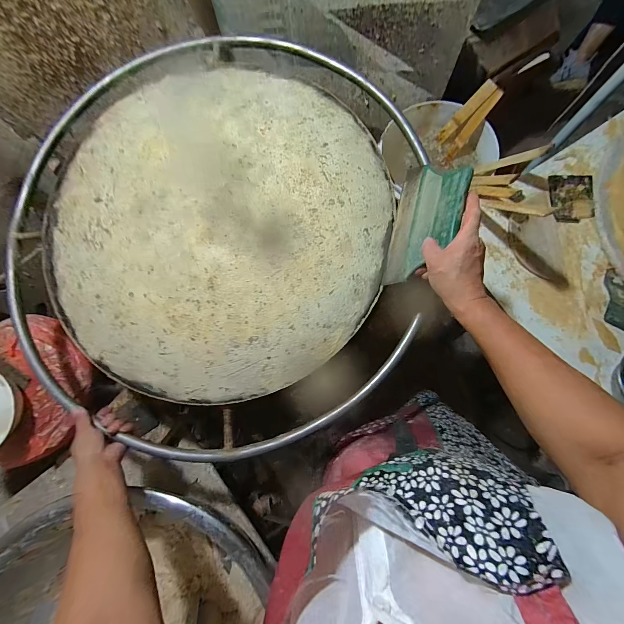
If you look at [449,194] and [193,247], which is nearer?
[449,194]

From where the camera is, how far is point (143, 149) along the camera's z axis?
565 millimetres

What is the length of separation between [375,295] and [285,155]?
0.31 meters

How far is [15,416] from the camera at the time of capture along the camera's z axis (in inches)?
23.65

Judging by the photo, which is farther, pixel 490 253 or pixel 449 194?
pixel 490 253

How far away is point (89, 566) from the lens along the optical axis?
0.31m

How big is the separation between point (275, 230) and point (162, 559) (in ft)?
2.36

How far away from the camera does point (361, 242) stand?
512mm

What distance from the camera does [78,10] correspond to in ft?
1.94

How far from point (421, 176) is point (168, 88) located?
52.2 centimetres

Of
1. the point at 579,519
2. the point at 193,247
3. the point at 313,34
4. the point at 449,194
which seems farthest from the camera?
the point at 313,34

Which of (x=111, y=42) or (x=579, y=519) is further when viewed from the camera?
(x=111, y=42)

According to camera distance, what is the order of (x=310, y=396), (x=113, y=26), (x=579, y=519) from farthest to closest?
(x=310, y=396) → (x=113, y=26) → (x=579, y=519)

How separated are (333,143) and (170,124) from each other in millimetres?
316

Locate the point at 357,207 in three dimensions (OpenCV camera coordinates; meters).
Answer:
(0.081, -0.186, 0.522)

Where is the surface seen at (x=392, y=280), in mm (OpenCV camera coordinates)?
(129, -50, 471)

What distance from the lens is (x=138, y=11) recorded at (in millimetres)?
649

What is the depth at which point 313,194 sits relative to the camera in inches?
20.84

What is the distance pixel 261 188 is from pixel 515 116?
4.581 ft

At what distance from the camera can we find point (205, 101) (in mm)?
569

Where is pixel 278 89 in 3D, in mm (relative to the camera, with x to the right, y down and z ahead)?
(-64, -431, 569)

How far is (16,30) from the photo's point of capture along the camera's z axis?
1.847ft

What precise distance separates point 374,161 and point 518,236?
0.38m
